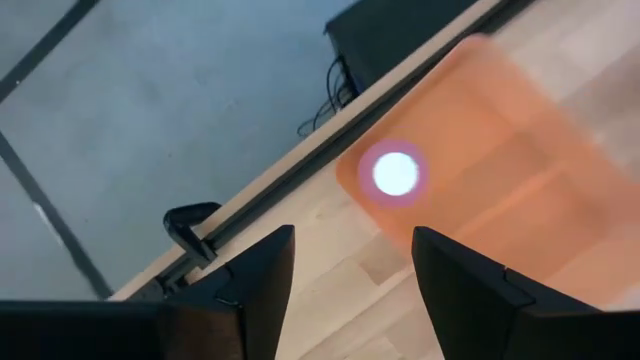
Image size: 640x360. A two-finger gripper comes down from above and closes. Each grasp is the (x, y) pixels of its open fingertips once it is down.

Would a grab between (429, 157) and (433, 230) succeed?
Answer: No

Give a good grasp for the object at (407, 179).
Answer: [[377, 218], [404, 141]]

